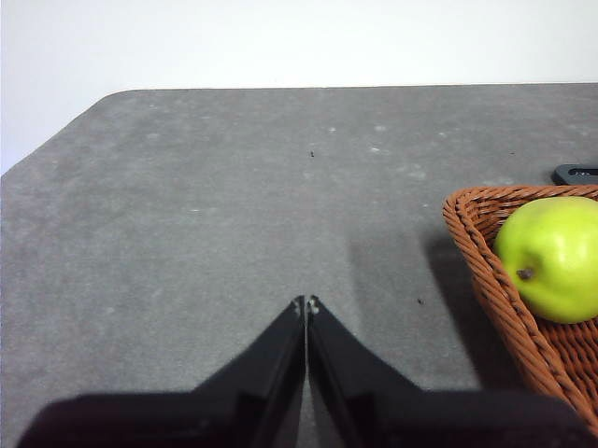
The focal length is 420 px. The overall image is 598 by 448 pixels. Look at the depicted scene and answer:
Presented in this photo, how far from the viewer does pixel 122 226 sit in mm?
382

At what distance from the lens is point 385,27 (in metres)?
0.683

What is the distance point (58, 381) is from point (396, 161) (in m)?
0.382

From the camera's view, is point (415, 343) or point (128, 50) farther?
point (128, 50)

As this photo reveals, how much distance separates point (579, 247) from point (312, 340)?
7.37 inches

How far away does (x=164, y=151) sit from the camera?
20.38 inches

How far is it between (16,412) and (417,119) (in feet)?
1.809

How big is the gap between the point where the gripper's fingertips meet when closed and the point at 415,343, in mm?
161

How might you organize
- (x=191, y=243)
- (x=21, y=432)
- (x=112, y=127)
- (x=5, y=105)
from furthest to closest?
(x=5, y=105) > (x=112, y=127) > (x=191, y=243) > (x=21, y=432)

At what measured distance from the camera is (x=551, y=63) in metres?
0.724

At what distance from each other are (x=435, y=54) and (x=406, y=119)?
18.8 centimetres

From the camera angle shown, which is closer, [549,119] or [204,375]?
[204,375]

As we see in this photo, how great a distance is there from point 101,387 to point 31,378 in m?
0.045

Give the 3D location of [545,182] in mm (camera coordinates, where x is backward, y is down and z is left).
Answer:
(-445, -44, -249)

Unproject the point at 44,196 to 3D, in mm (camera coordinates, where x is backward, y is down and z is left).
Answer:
(-428, -28, 262)

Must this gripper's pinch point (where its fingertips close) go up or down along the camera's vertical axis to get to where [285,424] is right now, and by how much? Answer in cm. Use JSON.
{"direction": "down", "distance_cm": 1.8}

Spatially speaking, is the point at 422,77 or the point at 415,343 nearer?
the point at 415,343

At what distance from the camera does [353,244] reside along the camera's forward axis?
1.176 ft

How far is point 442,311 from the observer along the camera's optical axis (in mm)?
293

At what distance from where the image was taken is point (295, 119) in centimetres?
60.9

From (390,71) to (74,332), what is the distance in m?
0.626

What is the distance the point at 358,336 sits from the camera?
10.78 inches

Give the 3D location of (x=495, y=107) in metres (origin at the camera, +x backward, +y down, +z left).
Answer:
(-0.640, -0.176, -0.284)

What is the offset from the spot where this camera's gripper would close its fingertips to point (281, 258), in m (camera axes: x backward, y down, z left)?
(-0.210, 0.000, 0.020)

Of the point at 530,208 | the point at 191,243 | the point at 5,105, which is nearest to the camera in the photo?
the point at 530,208

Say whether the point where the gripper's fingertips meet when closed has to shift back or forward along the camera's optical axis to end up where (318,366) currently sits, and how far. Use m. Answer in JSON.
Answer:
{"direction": "back", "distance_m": 0.032}

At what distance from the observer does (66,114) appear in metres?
0.738
